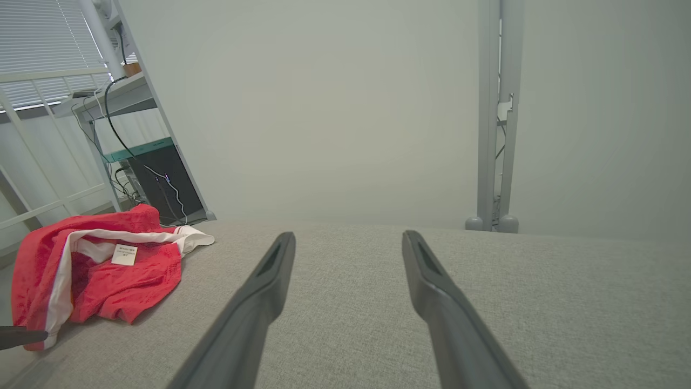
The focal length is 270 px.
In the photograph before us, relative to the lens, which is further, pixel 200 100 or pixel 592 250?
pixel 200 100

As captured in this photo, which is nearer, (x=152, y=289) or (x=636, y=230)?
(x=152, y=289)

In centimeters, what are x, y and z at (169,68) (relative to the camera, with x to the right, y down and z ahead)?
(-55.8, -39.9, 83.3)

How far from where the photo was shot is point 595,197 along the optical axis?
0.513 m

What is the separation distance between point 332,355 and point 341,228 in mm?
249

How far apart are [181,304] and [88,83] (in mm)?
2540

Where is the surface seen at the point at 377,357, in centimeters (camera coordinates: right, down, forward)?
(2.5, 12.5, 20.3)

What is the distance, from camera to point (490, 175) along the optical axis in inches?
22.82

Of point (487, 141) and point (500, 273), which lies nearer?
point (500, 273)

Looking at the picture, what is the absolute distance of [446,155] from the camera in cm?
59.3

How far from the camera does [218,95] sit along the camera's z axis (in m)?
0.794

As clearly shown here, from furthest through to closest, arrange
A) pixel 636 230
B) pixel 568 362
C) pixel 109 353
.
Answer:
pixel 636 230, pixel 109 353, pixel 568 362

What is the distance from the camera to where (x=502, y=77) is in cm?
50.0

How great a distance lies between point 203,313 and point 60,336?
20.3 cm

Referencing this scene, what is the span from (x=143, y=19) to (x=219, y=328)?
1092mm

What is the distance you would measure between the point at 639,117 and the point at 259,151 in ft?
2.815

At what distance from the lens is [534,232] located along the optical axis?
1.944 ft

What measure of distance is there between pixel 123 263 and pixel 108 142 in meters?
1.464

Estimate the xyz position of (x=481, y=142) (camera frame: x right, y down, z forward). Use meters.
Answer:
(0.287, -0.107, 0.558)

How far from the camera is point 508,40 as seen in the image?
472mm

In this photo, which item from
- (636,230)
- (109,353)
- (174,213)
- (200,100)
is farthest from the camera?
(174,213)

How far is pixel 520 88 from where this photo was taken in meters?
0.495

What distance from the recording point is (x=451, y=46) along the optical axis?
1.652 feet
